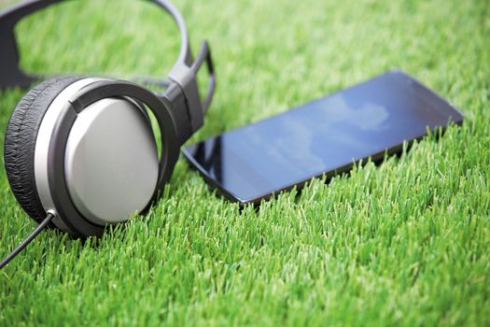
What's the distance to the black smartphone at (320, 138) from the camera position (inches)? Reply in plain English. It's roughly 20.8in from the lens.
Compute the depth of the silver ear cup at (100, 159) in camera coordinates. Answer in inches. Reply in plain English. Roughly 17.3in from the viewpoint.
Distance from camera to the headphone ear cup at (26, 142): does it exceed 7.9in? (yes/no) Yes
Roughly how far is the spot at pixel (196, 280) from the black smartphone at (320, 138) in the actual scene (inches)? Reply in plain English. Just about 5.4in.
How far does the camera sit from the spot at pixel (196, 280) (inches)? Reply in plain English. I'd estimate 17.0in.
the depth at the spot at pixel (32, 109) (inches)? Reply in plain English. It's 17.1in away.
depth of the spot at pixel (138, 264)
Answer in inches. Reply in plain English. 17.3in.
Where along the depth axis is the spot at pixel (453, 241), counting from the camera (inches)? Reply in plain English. Somewhere near 17.2in.
